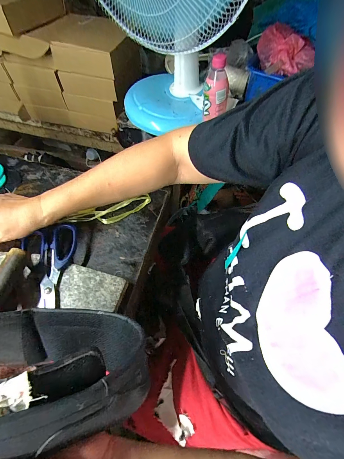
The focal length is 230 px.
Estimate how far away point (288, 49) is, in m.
0.549
